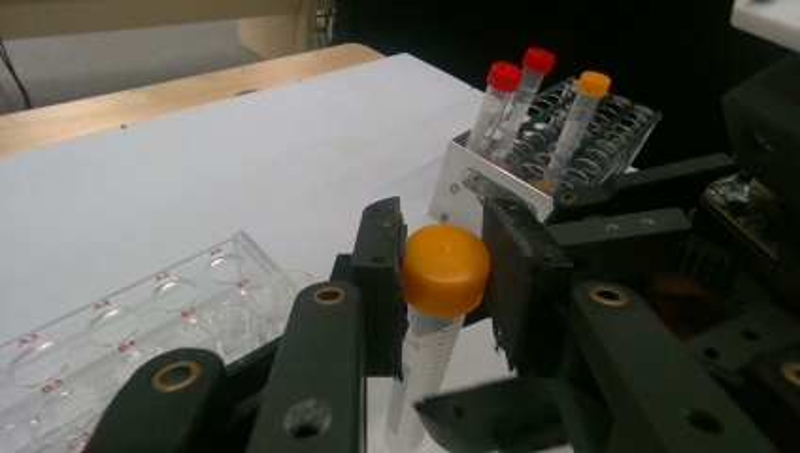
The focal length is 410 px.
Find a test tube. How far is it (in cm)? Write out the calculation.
Pixel: (504, 78)
Edge pixels: (478, 153), (509, 62)
Size in the image = √((509 − 478)² + (153 − 62)²) = 96 px
Actual size ≈ 6.5 cm
Distance = focal length × actual size / size in the image = 410 × 6.5 / 96 = 27.8 cm
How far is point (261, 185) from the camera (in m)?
0.343
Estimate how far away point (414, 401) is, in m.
0.124
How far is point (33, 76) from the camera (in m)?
1.596
